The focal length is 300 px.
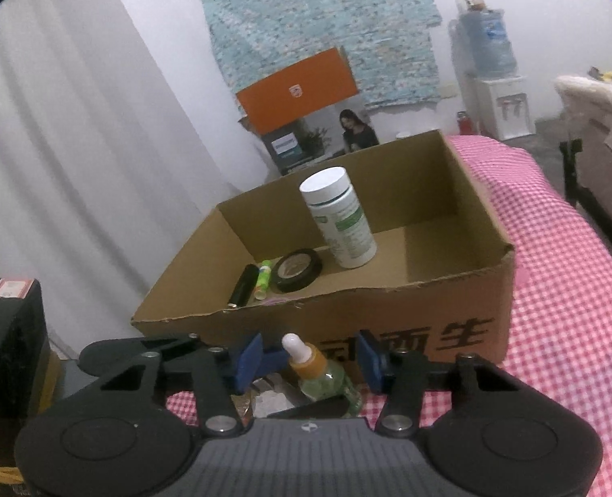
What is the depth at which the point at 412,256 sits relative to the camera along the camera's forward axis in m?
0.321

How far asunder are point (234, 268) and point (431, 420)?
0.318 metres

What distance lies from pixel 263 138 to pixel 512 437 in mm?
1252

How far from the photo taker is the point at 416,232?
0.347 meters

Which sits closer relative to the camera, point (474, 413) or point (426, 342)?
point (474, 413)

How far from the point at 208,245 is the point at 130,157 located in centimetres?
119.3

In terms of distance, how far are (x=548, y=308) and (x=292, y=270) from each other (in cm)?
29.3

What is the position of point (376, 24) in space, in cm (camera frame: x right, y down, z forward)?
(38.6, -127.0, 132.8)

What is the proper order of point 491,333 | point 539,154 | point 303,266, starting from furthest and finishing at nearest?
point 539,154
point 303,266
point 491,333

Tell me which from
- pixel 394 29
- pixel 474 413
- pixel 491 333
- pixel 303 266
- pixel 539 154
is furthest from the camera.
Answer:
pixel 394 29

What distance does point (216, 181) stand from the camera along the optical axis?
149.1 centimetres

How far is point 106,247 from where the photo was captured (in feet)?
3.600

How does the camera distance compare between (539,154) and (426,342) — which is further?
(539,154)

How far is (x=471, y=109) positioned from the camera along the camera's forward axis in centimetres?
147.7

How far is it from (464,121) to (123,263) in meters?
1.894

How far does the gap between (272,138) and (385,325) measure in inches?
44.68

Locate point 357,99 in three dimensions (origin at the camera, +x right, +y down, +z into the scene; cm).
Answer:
(19.8, -58.4, 107.0)

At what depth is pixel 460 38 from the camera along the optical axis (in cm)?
124.5

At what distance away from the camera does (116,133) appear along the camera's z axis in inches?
45.77

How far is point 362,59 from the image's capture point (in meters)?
1.478

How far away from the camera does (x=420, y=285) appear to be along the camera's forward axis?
14.5 cm

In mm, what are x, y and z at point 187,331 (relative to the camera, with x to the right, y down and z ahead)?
(-95, 65, 224)

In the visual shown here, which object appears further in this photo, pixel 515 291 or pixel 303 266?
pixel 303 266
